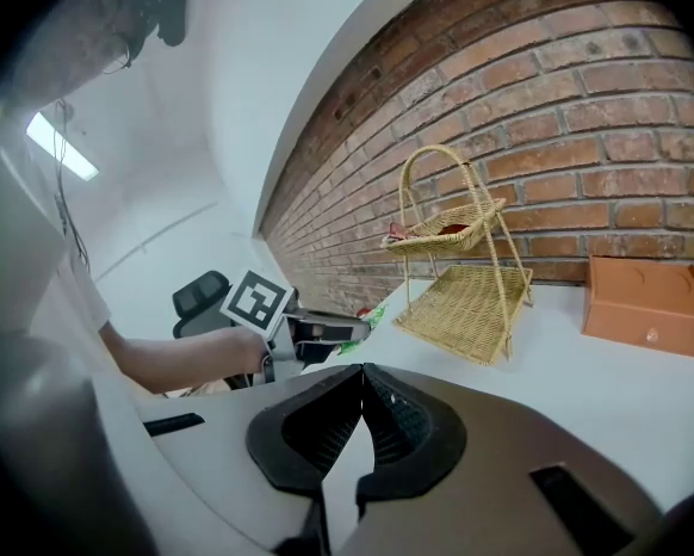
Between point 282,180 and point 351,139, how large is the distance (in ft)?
2.350

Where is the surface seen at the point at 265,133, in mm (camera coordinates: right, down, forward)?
(-357, -607, 613)

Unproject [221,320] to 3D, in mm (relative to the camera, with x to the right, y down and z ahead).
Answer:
(-769, 255, 978)

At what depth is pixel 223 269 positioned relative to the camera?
2338 mm

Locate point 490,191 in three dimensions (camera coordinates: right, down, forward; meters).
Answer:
(0.304, -0.188, 0.294)

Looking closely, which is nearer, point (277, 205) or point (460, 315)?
point (460, 315)

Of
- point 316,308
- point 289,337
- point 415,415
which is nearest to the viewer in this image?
point 415,415

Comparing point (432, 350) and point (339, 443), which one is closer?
point (339, 443)

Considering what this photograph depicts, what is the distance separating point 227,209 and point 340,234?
2423 mm

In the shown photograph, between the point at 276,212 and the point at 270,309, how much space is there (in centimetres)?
149.9

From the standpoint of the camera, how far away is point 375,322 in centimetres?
27.0

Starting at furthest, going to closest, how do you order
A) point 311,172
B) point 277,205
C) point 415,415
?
point 277,205
point 311,172
point 415,415

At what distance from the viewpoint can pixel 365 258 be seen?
2.612 ft

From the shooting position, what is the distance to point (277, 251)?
2.174m

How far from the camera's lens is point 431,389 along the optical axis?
0.238ft

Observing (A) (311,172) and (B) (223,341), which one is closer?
(B) (223,341)

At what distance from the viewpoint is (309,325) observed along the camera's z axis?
223mm

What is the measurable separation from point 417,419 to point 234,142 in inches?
64.04

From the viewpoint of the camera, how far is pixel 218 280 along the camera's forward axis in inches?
39.56

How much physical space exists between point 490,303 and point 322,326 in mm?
344

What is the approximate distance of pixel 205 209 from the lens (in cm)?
220.6

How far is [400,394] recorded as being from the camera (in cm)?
7.1

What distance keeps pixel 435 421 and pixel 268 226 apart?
2.144m
